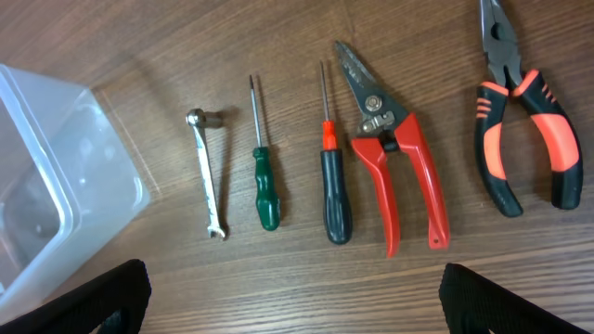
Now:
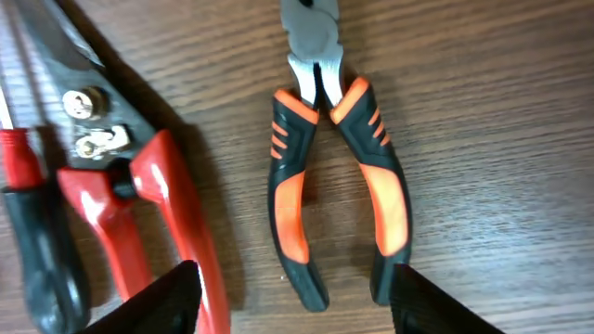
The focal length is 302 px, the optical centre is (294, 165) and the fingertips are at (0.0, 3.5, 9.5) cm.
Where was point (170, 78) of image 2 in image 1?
[411, 88]
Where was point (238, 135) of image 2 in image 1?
[451, 114]
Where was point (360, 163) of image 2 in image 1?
[538, 115]
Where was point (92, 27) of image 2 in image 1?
[371, 69]
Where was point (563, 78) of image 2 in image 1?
out of view
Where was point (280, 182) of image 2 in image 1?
[487, 130]
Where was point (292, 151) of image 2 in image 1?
[495, 111]
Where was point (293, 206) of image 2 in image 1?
[495, 143]
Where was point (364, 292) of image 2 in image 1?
[546, 213]
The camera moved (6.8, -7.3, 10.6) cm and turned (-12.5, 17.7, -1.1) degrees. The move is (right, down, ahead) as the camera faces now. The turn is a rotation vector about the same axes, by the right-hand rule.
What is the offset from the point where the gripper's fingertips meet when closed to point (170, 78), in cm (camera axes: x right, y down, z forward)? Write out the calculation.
Match in image 1: (411, 88)
Lens distortion: small
Corrected for the turn = (411, 88) rotated by (12.5, -17.7, 1.1) degrees = (319, 22)
Parallax in x = 319 - 170 = 149 px
Pixels from centre = 319 - 294 = 25 px
Depth = (focal length · move right - pixels from centre · move ahead) / parallax = (302 · 6.8 - 25 · 10.6) / 149 = (2053.6 - 265) / 149 = 1788.6 / 149 = 12.0 cm
Right of the camera = (x - centre x) · depth / focal length = (170 - 294) · 12.0 / 302 = -4.9 cm
Down from the camera = (y - centre y) · depth / focal length = (78 - 165) · 12.0 / 302 = -3.5 cm
Offset = (right, down, depth) - fingertips = (-4.9, -3.5, 12.0) - (0.0, 3.5, 9.5) = (-4.9, -7.0, 2.5) cm
If I closed now, would that point be between the fingertips? no
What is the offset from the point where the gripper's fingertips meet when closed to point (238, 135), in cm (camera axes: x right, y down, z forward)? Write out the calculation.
Match in image 1: (451, 114)
Lens distortion: small
Corrected for the turn = (451, 114) rotated by (12.5, -17.7, 1.1) degrees = (353, 53)
Parallax in x = 353 - 238 = 115 px
Pixels from centre = 353 - 294 = 59 px
Depth = (focal length · move right - pixels from centre · move ahead) / parallax = (302 · 6.8 - 59 · 10.6) / 115 = (2053.6 - 625.4) / 115 = 1428.2 / 115 = 12.4 cm
Right of the camera = (x - centre x) · depth / focal length = (238 - 294) · 12.4 / 302 = -2.3 cm
Down from the camera = (y - centre y) · depth / focal length = (135 - 165) · 12.4 / 302 = -1.2 cm
Offset = (right, down, depth) - fingertips = (-2.3, -1.2, 12.4) - (0.0, 3.5, 9.5) = (-2.3, -4.7, 2.9) cm
If I closed now, would that point be between the fingertips? no
